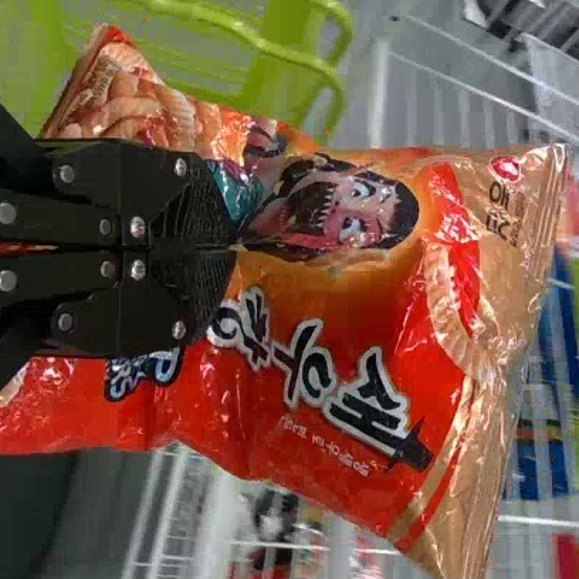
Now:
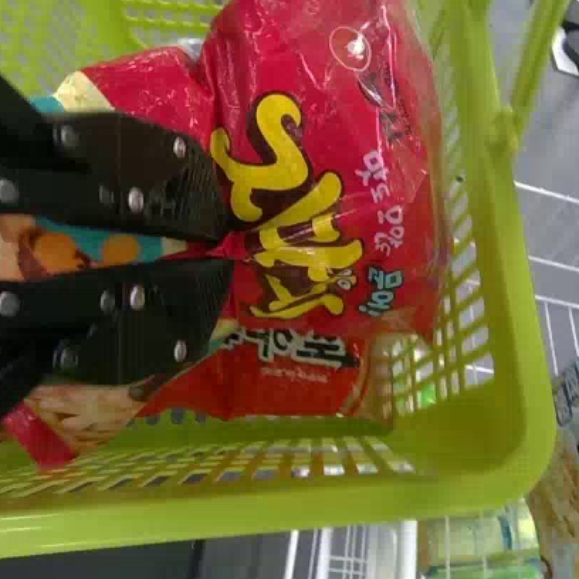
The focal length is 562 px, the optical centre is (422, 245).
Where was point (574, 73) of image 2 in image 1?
[479, 23]
